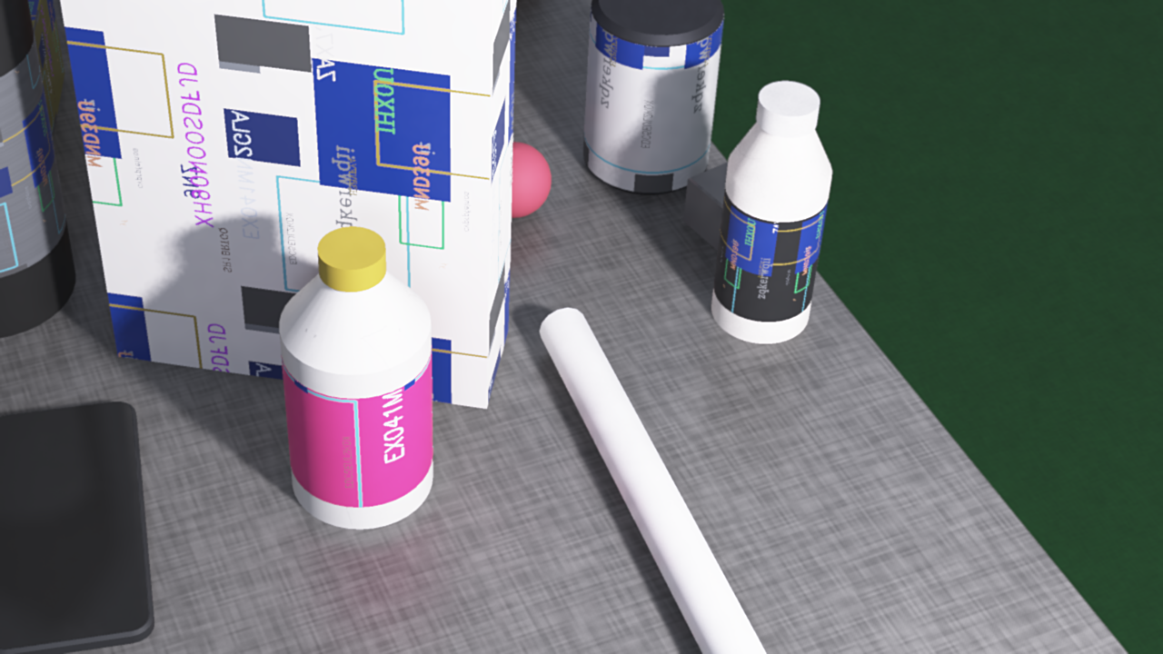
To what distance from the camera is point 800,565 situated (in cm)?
92.1

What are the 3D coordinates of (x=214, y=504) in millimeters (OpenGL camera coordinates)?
(-176, -85, -934)

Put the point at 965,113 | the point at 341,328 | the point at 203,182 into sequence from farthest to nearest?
1. the point at 965,113
2. the point at 203,182
3. the point at 341,328

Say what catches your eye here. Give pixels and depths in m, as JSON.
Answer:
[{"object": "can", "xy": [651, 92], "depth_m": 1.073}]

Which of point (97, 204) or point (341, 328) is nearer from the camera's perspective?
point (341, 328)

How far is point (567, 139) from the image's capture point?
1163 millimetres

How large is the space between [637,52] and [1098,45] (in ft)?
6.857

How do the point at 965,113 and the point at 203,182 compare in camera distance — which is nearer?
the point at 203,182

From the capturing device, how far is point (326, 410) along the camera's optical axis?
2.872ft

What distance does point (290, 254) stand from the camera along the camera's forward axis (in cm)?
94.1

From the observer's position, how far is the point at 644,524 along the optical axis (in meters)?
0.912

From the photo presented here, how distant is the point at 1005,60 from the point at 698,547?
219.0 centimetres

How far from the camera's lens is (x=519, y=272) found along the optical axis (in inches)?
42.16

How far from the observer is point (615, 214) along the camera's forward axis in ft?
3.647

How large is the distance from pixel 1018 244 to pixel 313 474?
1.857 meters

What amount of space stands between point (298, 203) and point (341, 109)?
6.2cm

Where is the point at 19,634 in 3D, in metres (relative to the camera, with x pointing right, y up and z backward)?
(-0.249, -0.136, -0.861)

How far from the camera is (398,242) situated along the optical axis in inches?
36.41
